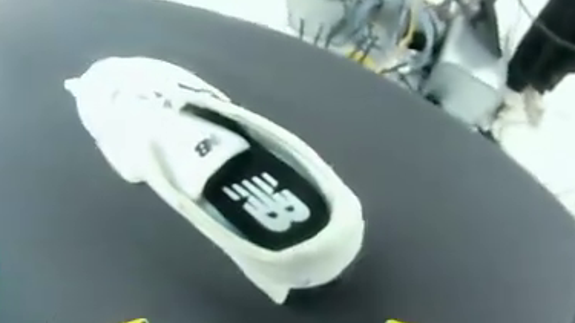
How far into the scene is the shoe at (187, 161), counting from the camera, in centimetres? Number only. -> 19.2
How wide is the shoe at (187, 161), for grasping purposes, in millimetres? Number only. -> 76
